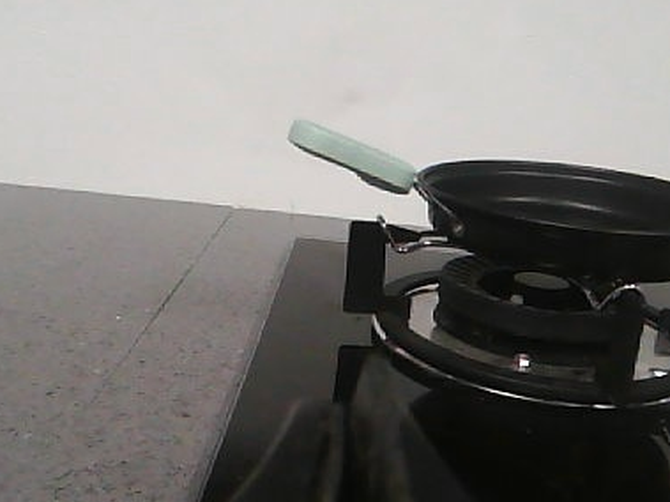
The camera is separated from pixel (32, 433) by 345 millimetres.
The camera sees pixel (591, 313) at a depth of 420 millimetres.
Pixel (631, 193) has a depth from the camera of 502 millimetres.
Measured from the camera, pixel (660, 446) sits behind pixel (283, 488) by 275 millimetres.
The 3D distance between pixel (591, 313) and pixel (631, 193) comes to 114 millimetres.
